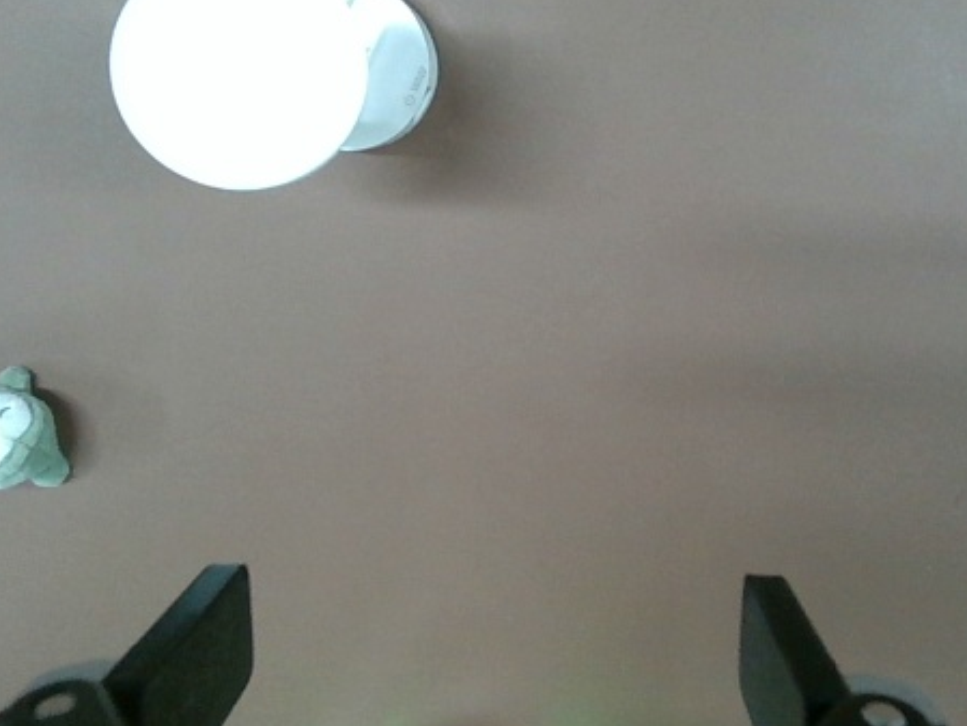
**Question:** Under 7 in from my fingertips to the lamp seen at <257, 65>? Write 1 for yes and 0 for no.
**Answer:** 0

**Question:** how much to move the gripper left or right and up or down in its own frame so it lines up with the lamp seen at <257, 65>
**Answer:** left by 5.0 in, up by 6.1 in

